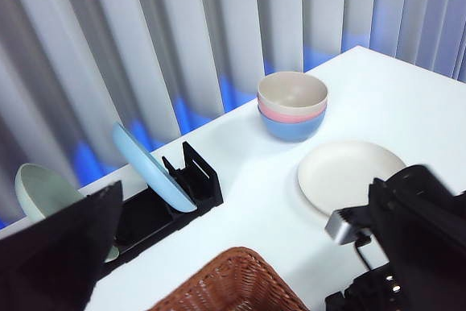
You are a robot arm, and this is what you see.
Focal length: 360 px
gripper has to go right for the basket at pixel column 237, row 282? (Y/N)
N
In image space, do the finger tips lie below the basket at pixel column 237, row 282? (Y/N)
N.
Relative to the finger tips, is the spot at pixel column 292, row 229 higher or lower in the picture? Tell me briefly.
The spot at pixel column 292, row 229 is lower in the picture.
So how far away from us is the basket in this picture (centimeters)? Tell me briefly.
The basket appears at a camera distance of 48.0 cm.
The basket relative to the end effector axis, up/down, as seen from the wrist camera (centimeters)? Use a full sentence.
On the wrist cam picture, the basket is away from where the fingers aim, vertically, by 29.8 cm down.
